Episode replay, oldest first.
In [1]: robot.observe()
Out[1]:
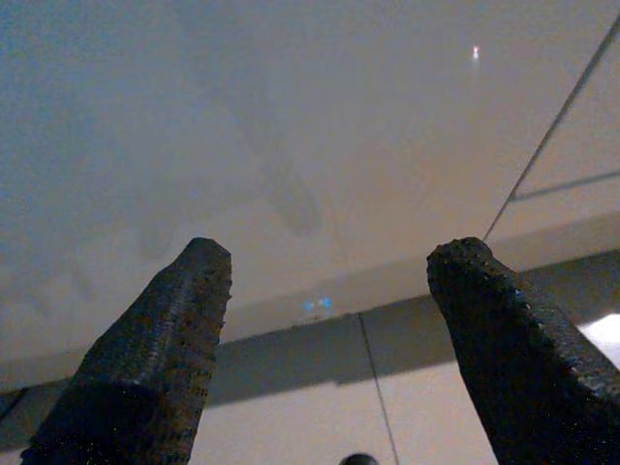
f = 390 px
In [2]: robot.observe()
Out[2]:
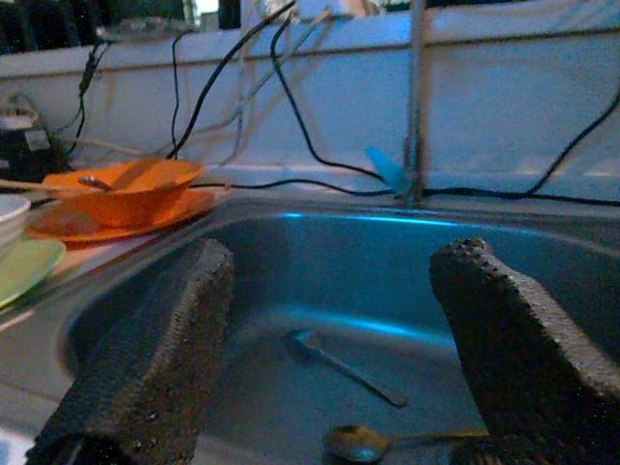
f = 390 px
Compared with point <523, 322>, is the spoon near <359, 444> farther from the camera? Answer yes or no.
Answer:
Yes.
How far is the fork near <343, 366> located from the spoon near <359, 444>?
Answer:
Best guess: 0.114 m.
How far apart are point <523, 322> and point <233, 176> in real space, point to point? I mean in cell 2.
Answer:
Roughly 0.632 m.
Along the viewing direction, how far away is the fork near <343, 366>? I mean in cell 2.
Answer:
0.496 m.
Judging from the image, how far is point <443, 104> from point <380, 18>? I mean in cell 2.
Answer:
I'd say 0.135 m.
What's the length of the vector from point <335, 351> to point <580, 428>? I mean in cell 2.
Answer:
That's roughly 0.484 m.
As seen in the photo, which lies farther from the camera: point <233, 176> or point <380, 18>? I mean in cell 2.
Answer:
My answer is point <233, 176>.
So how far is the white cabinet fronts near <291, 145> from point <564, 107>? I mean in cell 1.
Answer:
Close to 0.178 m.
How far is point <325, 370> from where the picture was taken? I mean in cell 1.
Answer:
About 0.646 m.
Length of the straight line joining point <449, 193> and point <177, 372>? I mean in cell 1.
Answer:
About 0.287 m apart.
